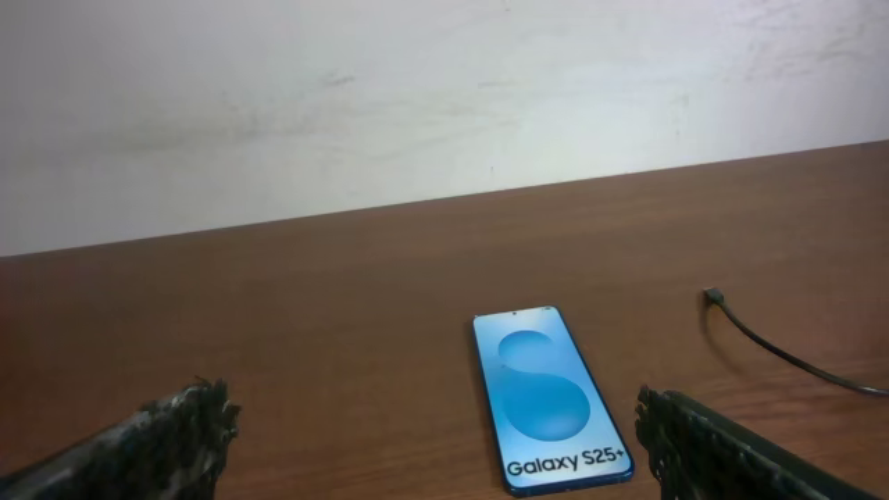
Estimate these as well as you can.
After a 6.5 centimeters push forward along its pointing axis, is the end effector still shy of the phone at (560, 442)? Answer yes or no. Yes
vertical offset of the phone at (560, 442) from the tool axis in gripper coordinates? 15.4 centimeters down
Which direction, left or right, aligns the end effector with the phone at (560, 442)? Right
